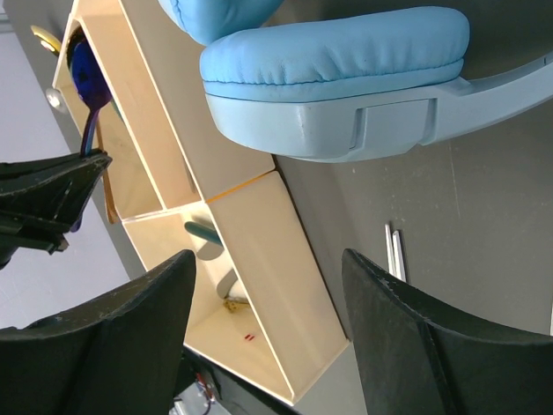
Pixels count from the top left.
<question>Please compute the straight-line distance between the surface at column 492, row 118 and the surface at column 84, row 11. Measure in cm.</question>
<answer>26 centimeters</answer>
<question>From the camera's point of view, is the surface at column 482, row 62 more than 11 centimeters away? Answer yes or no.</question>
<answer>yes</answer>
<question>Compute the depth of the surface at column 492, row 118 in camera coordinates. Measure in cm.</question>
<answer>11 centimeters</answer>
<question>How far does the camera sit from the surface at column 278, row 405, in cm?</question>
<answer>49 centimeters</answer>
<question>Need depth of the surface at column 394, row 47 from the camera. Measure in cm.</question>
<answer>10 centimeters</answer>
<question>Which of the two, the surface at column 84, row 11 or the surface at column 361, row 335, is further from the camera?</question>
<answer>the surface at column 84, row 11</answer>
<question>How far does the camera sit from the surface at column 178, row 339, in cm?</question>
<answer>12 centimeters</answer>
<question>What's the as-the-crow-flies distance from the surface at column 178, row 339 to the surface at column 361, row 335, in cm?</question>
<answer>6 centimeters</answer>
